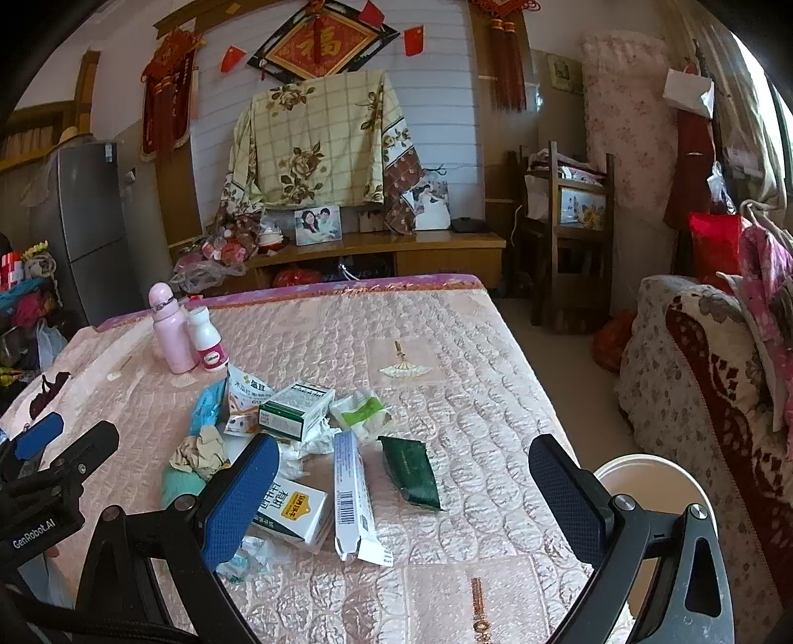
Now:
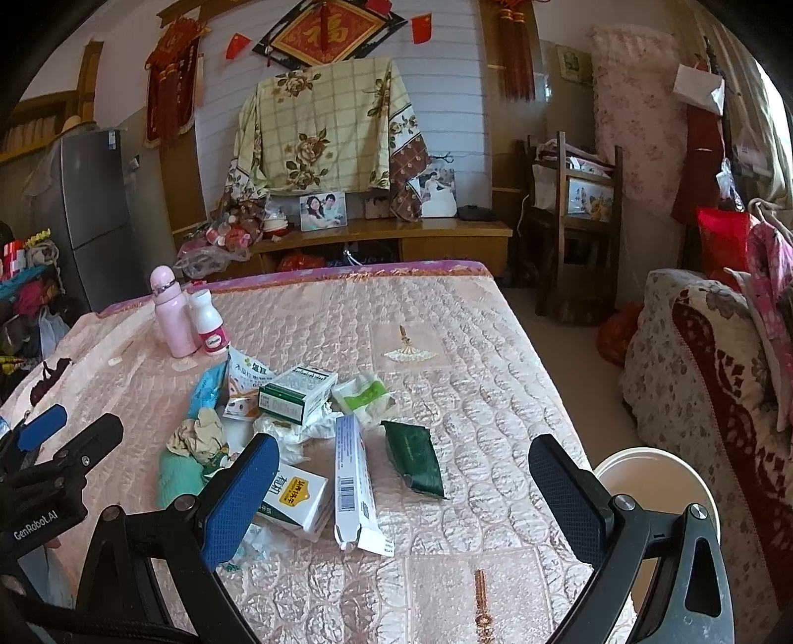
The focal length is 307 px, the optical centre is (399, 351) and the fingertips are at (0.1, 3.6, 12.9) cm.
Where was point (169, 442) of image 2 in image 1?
[172, 459]
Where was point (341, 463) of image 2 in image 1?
[340, 478]
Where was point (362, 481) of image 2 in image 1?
[361, 495]
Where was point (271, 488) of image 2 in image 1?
[273, 503]
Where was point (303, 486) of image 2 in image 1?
[304, 500]
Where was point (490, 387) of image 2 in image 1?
[484, 401]
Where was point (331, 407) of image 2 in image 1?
[329, 423]
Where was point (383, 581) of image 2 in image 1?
[383, 590]
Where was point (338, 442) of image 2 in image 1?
[336, 457]
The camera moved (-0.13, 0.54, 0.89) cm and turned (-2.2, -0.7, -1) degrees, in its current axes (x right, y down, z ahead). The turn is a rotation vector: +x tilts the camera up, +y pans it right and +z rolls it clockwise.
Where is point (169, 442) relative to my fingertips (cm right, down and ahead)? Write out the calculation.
Same point in image 1: (172, 459)
Lens distortion: too large to triangulate
Depth ~ 21.6 cm
Right of the camera ~ -21.4 cm
Down from the camera ~ 8.5 cm
Offset = (right, down, depth) - fingertips = (-21.4, 8.5, 21.6) - (0.1, 3.6, 12.9) = (-21.5, 4.9, 8.7) cm
Would the fingertips close on that exact spot? no
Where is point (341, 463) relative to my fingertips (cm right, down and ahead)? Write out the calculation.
Same point in image 1: (340, 478)
Lens distortion: small
With the camera's turn undone = (340, 478) rotated by (2.2, 0.7, 1) degrees = (343, 463)
Disparity in x = 343 - 341 = 2 px, too small to triangulate
Depth ~ 22.6 cm
Right of the camera ~ -4.5 cm
Down from the camera ~ 8.8 cm
Offset = (right, down, depth) - fingertips = (-4.5, 8.8, 22.6) - (0.1, 3.6, 12.9) = (-4.6, 5.2, 9.7) cm
Would the fingertips close on that exact spot? no
